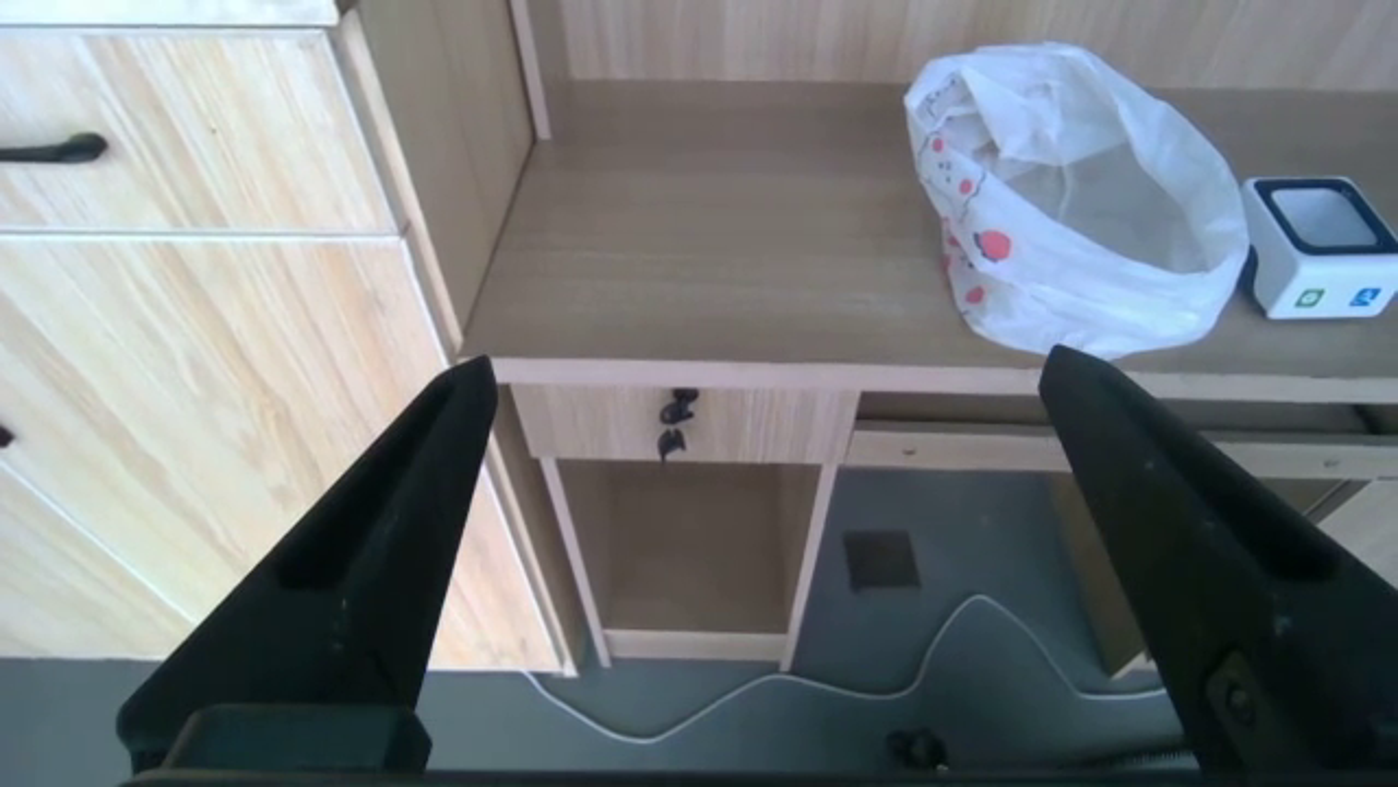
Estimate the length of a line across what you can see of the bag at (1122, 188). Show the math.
Physical size ≈ 24.8 cm
Opposite edges: (942, 224), (1229, 167)
Size in the image = √((1229 - 942)² + (224 - 167)²) = 293 px
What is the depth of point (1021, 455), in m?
0.65
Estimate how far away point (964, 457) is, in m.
0.65
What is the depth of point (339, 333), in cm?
53.0
